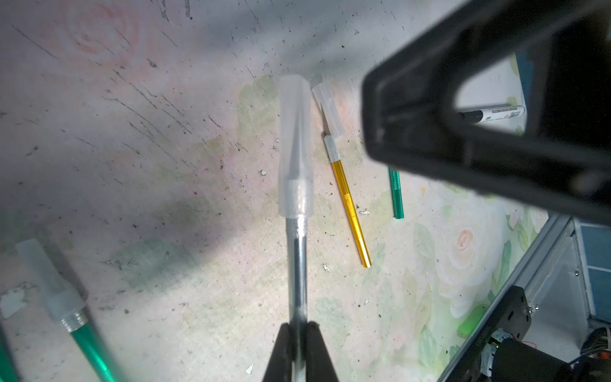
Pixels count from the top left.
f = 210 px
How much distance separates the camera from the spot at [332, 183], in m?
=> About 0.177 m.
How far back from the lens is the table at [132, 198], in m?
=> About 0.121 m.
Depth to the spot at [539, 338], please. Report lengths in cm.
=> About 33.4 cm.
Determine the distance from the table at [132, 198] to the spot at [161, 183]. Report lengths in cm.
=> About 1.6 cm.
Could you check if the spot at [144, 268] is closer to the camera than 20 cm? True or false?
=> True.
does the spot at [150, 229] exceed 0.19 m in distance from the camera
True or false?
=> False.
